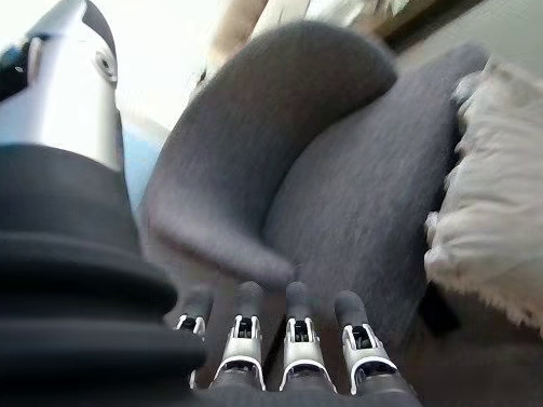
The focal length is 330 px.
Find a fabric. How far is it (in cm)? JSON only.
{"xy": [303, 75], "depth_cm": 94.0}
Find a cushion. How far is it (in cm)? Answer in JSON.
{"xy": [529, 231], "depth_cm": 48.8}
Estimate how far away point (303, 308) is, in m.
0.14
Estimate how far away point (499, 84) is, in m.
0.60
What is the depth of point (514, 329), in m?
0.73
